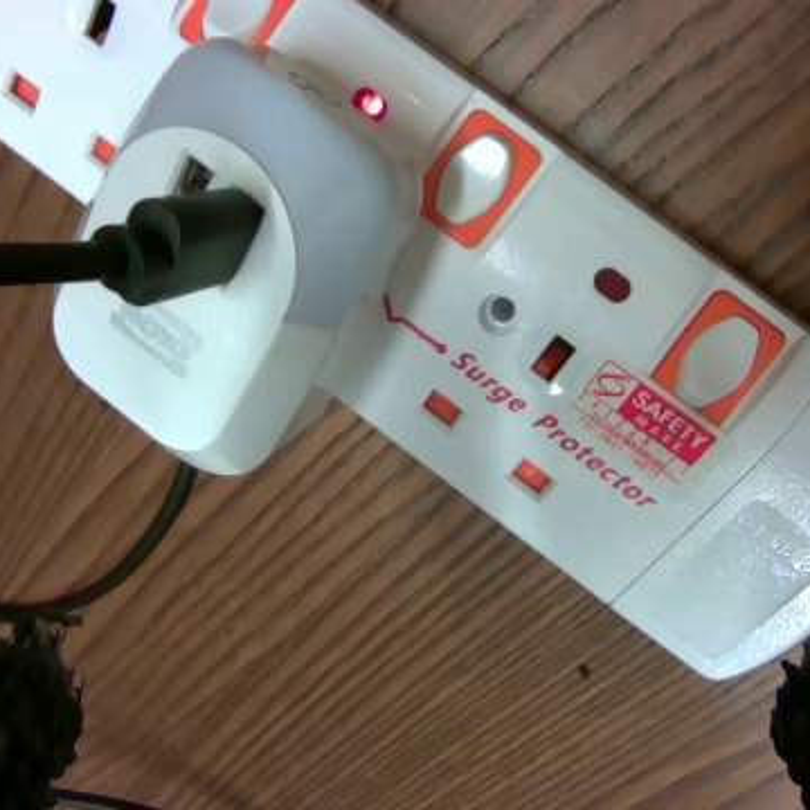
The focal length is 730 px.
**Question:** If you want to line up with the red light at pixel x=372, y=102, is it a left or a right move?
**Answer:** Left

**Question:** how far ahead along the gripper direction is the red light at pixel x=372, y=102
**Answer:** 6.9 centimeters

